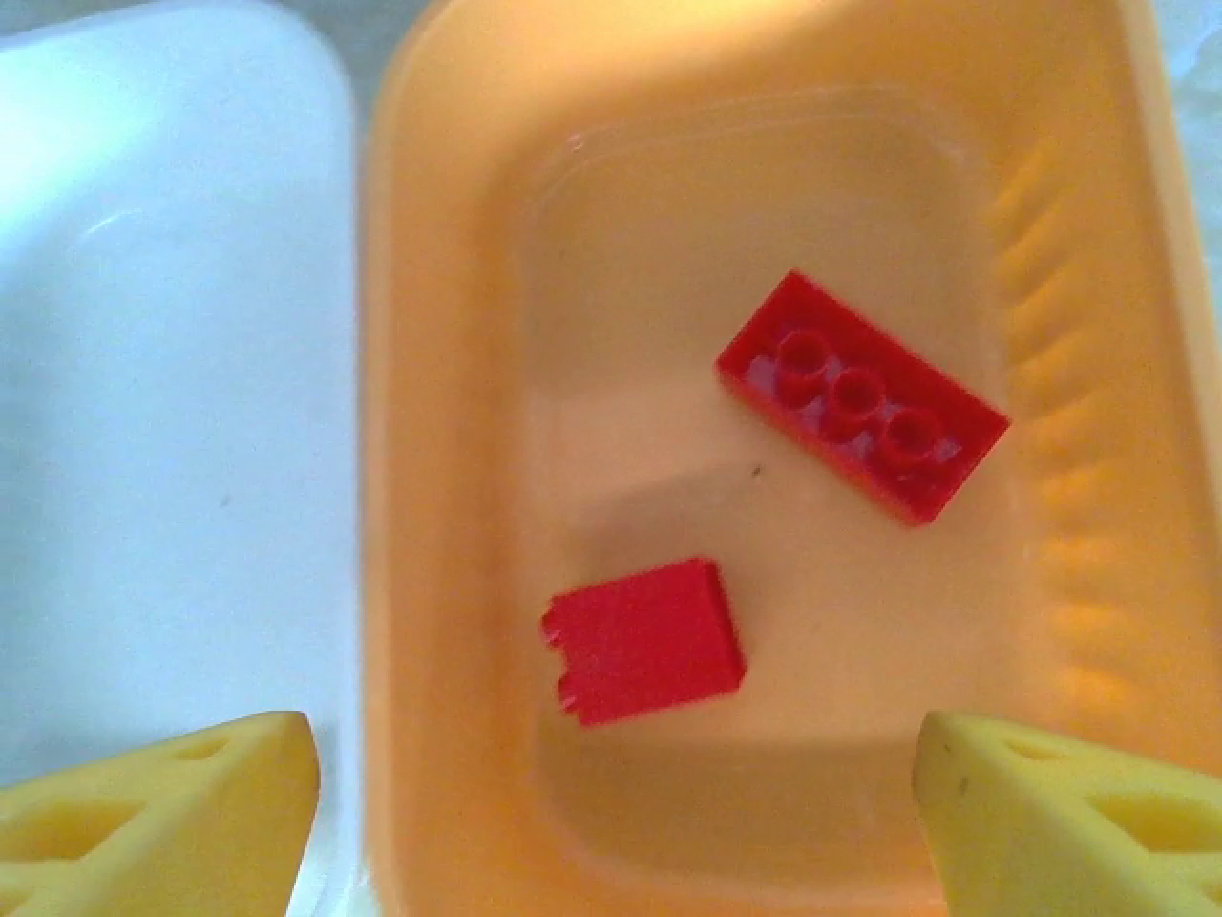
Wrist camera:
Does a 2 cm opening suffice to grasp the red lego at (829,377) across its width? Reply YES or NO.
NO

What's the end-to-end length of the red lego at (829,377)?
6.3 cm

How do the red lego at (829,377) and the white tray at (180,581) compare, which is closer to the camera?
the red lego

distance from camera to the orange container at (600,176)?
22.6 cm

